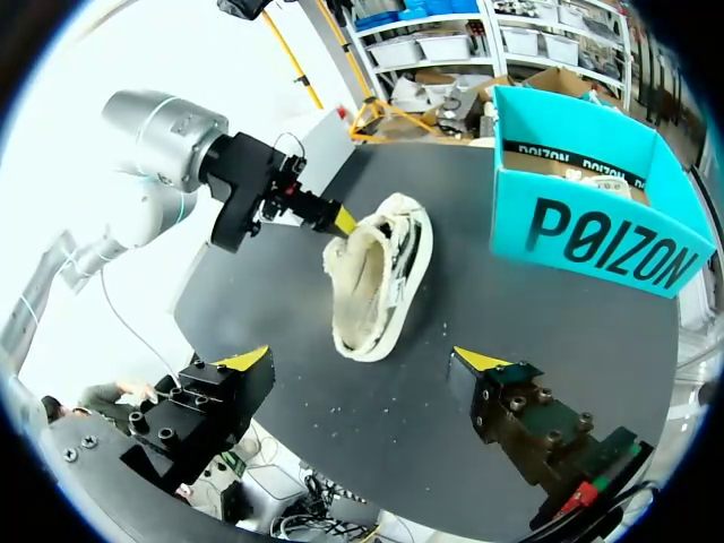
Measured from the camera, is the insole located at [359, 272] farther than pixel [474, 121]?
no
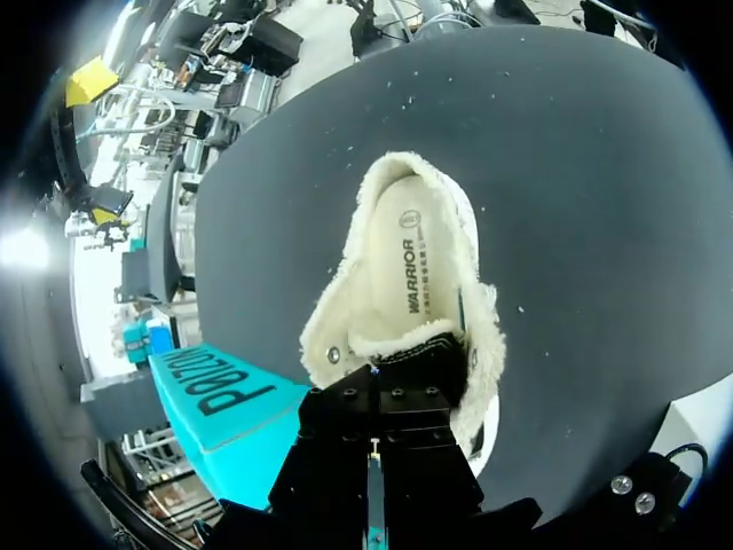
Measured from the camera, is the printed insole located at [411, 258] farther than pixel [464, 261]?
yes
